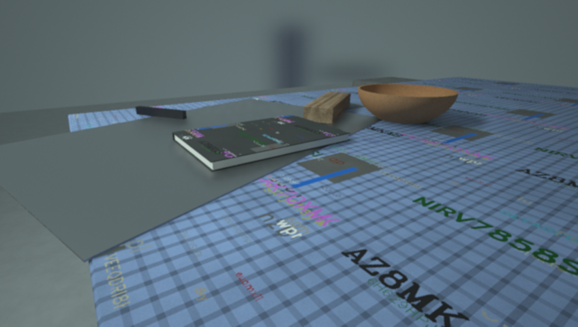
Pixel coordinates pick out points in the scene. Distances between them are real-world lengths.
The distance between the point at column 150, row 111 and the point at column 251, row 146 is 0.260m.
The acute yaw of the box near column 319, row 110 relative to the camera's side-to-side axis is 71°.
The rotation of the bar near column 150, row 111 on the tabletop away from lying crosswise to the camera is 21°.
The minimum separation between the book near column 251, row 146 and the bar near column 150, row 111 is 0.102m.
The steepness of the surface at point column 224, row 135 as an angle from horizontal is 0°.
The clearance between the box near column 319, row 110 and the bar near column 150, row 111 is 0.183m.
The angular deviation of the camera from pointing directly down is 69°.
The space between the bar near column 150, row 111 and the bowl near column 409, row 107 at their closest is 0.270m.
